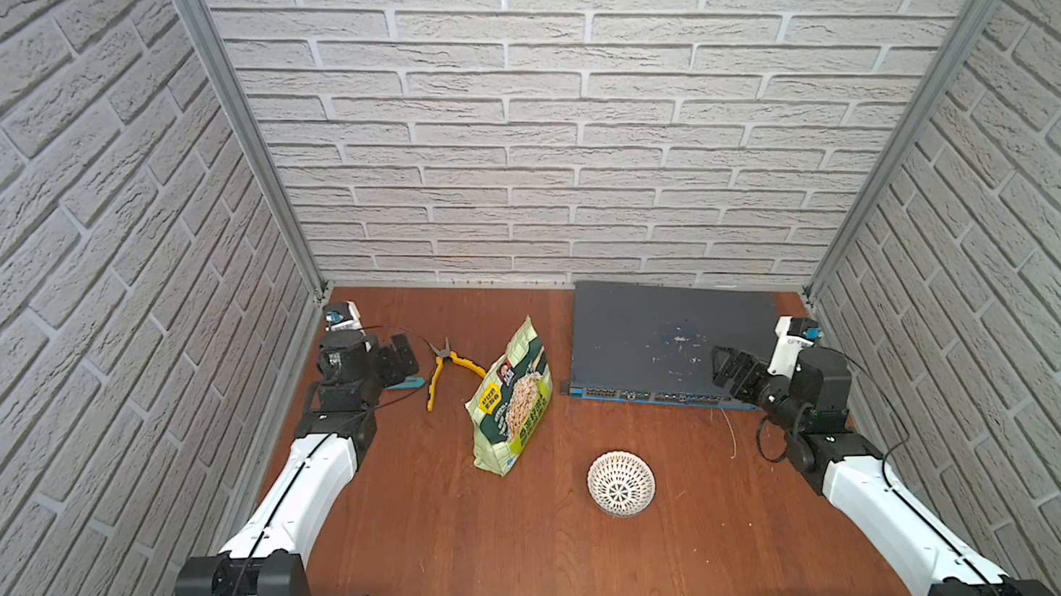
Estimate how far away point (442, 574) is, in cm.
83.3
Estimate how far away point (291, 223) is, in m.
1.107
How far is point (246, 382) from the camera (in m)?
0.986
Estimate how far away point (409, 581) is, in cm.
82.7
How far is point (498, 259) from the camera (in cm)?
121.6
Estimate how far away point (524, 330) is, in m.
0.890
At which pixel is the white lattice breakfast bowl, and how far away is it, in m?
(621, 483), 0.915 m
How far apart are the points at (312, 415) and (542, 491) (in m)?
0.443
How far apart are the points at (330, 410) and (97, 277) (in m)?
0.324
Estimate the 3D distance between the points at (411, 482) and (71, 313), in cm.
53.4
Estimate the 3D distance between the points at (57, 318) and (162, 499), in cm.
31.5
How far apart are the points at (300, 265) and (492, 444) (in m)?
0.656
